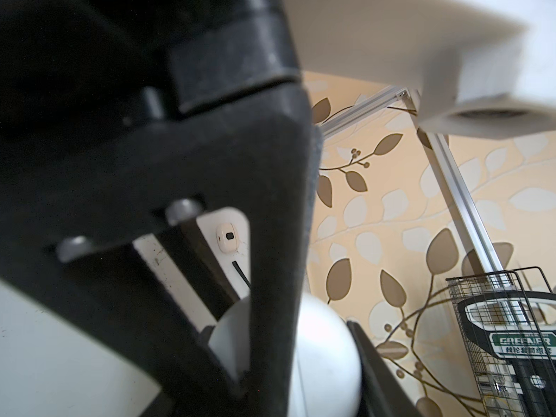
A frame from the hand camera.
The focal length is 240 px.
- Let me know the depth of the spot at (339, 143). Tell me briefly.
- The range from the camera to the spot at (339, 143) is 29.8 in.
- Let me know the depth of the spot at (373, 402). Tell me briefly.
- The range from the camera to the spot at (373, 402) is 2.6 in.
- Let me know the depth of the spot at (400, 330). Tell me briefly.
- The range from the camera to the spot at (400, 330) is 22.0 in.
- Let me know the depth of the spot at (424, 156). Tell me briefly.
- The range from the camera to the spot at (424, 156) is 23.8 in.
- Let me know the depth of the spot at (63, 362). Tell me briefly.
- The range from the camera to the spot at (63, 362) is 9.6 in.
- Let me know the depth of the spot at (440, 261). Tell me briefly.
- The range from the camera to the spot at (440, 261) is 21.2 in.
